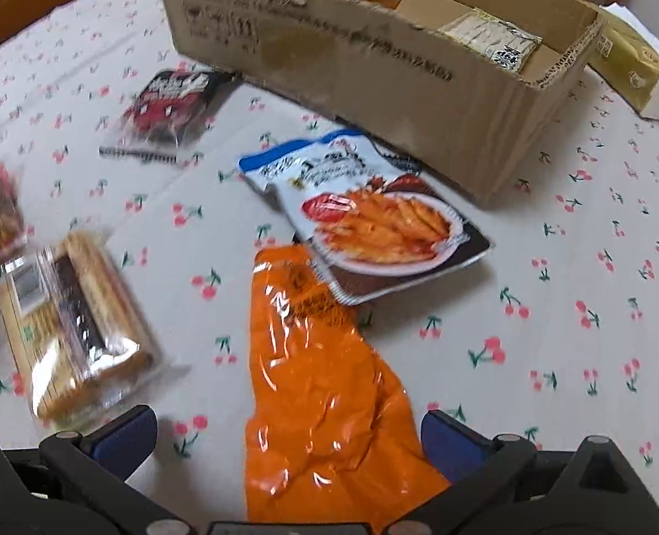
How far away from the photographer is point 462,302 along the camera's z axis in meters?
0.179

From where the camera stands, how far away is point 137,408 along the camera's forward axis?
0.376 feet

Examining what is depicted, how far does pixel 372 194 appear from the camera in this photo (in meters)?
0.178

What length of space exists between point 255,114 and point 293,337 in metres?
0.148

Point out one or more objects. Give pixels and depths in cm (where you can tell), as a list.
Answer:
- cardboard box (359, 66): 18.8 cm
- cream carton (635, 66)
- orange packet (320, 390): 13.9 cm
- white-and-blue pouch (375, 209): 17.2 cm
- black-and-red packet (172, 103): 21.7 cm

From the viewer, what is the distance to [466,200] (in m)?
0.209

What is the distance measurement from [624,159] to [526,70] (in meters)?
0.101

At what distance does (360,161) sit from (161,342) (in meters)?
0.125

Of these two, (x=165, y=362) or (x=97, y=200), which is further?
(x=97, y=200)

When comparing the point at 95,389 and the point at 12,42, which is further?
the point at 12,42

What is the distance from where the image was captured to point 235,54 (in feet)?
0.784

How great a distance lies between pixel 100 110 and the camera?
9.49 inches

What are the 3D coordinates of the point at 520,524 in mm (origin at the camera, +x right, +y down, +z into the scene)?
(32, 40, 51)

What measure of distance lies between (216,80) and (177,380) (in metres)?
0.183

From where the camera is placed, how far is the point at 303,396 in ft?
0.454

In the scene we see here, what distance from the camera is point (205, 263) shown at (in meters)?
0.182

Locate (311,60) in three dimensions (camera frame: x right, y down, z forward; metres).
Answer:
(-0.007, -0.114, 0.205)

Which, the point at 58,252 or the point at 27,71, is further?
the point at 27,71
